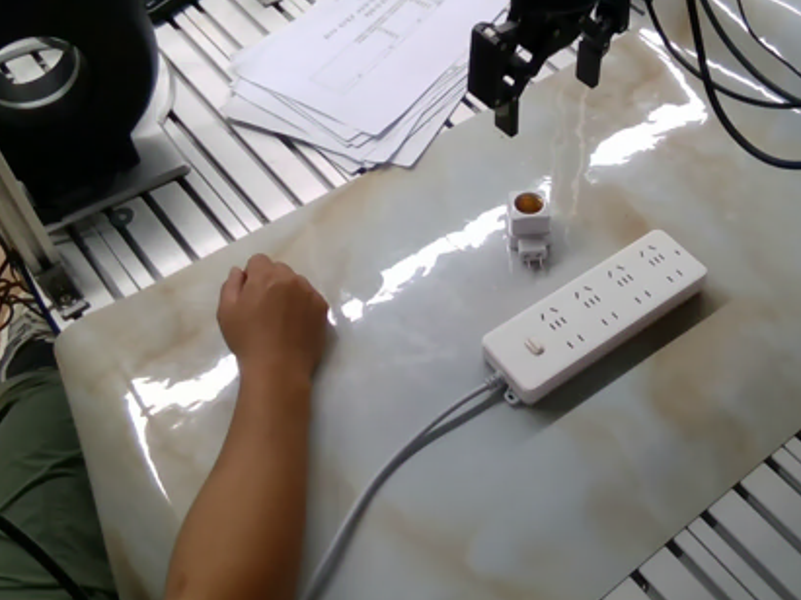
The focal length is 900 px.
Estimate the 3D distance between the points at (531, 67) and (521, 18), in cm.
3.9
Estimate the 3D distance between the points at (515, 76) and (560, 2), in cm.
7.1
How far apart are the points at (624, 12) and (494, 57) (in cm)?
13.7
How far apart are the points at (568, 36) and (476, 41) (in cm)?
8.0
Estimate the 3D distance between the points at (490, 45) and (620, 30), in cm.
14.1
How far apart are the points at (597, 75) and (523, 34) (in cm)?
11.5
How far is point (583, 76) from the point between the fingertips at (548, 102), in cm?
4.2
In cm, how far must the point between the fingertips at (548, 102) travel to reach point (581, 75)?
4.3
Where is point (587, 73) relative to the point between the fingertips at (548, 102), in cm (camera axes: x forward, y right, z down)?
1.0, 3.3, -2.6
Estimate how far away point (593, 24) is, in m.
0.694
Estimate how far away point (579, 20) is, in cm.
67.5
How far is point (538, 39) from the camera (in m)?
0.668
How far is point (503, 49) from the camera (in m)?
0.648
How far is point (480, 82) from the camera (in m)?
0.678
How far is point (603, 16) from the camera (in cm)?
73.6
